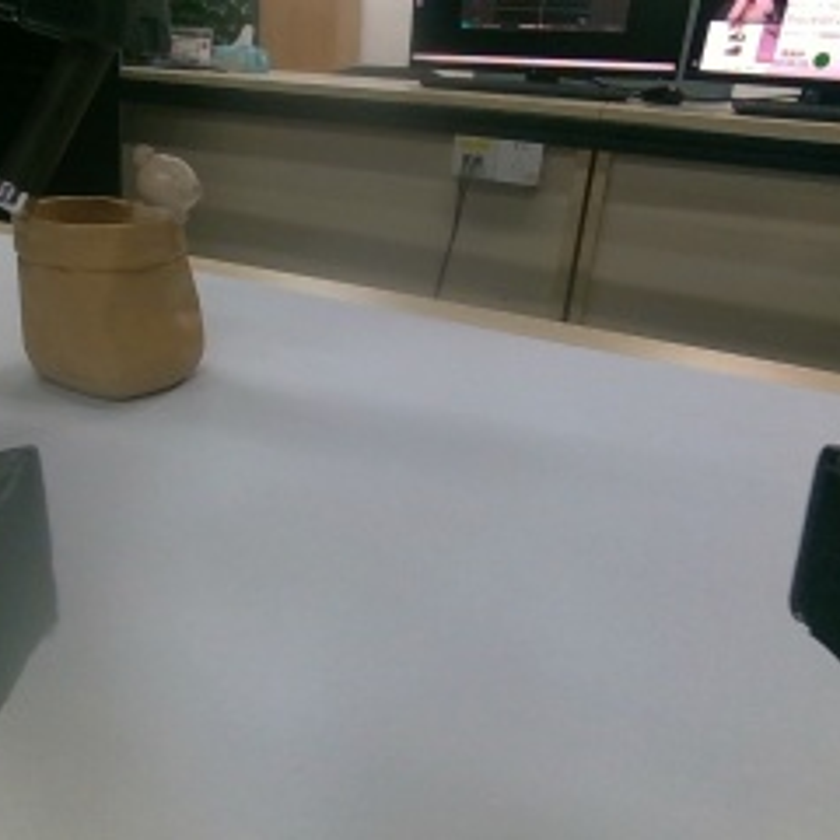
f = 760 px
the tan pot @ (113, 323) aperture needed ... 0.075 m
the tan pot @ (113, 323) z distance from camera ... 0.327 m
